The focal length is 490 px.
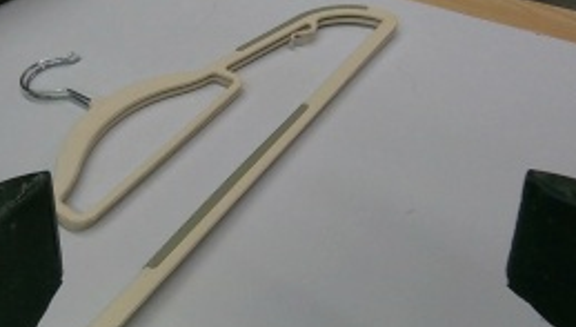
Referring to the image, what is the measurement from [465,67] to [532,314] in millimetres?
191

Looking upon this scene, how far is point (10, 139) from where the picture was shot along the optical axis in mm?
300

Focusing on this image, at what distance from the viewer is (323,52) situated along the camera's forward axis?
37.4 centimetres

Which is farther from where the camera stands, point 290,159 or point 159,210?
point 290,159

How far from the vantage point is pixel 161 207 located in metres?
0.264

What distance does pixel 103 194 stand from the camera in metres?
0.270

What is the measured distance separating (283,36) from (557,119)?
0.639ft

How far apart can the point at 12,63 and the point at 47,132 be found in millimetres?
100

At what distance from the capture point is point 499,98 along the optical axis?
0.334m

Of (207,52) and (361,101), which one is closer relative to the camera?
(361,101)

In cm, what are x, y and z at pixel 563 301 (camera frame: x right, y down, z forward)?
(4.6, 2.3, 8.5)

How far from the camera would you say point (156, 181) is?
27.7cm

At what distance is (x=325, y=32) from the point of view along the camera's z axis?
0.393 metres

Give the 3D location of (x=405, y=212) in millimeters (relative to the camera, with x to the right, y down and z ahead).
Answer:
(62, 26, 266)

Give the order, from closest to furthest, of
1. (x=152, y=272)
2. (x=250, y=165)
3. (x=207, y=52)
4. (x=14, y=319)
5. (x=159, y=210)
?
(x=14, y=319) < (x=152, y=272) < (x=159, y=210) < (x=250, y=165) < (x=207, y=52)

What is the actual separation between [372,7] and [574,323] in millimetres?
356

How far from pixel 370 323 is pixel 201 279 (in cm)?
8.1

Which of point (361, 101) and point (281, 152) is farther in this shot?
point (361, 101)

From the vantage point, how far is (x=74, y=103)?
327mm

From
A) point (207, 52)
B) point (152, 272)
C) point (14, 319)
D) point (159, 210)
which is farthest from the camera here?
point (207, 52)

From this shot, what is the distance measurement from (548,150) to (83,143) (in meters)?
0.282

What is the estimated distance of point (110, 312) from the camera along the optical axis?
0.709 feet

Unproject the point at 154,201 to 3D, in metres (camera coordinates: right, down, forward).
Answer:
(-0.076, 0.021, 0.267)
